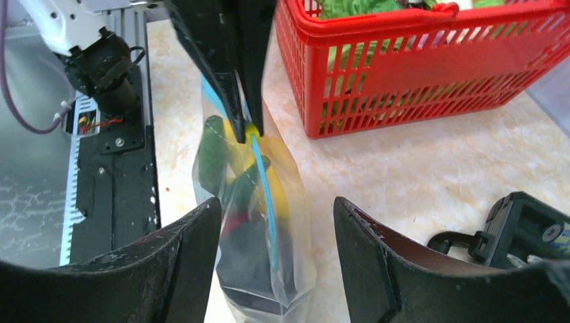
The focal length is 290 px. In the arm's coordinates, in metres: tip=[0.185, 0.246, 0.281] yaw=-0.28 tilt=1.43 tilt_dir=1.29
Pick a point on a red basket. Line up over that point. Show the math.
Red basket: pixel (452, 62)
Going straight down, the gripper lands at: (271, 288)
Error right in the picture ≈ 0.221 m
Error up in the picture ≈ 0.244 m
Picture right, in the arm's axes = (cos(yaw), sin(yaw)) = (cos(-0.28), sin(-0.28)) = (0.961, -0.276)
Picture up, in the arm's axes = (-sin(yaw), cos(yaw)) = (0.276, 0.961)
Move = error right × picture right + error up × picture up = 0.221 × (0.961, -0.276) + 0.244 × (0.276, 0.961) = (0.280, 0.173) m
New position = tip + move = (0.185, 0.246) + (0.280, 0.173) = (0.465, 0.419) m
Distance to move = √(0.280² + 0.173²) = 0.329 m
Lined up already (within 0.02 m)? 0.329 ≥ 0.02, so no
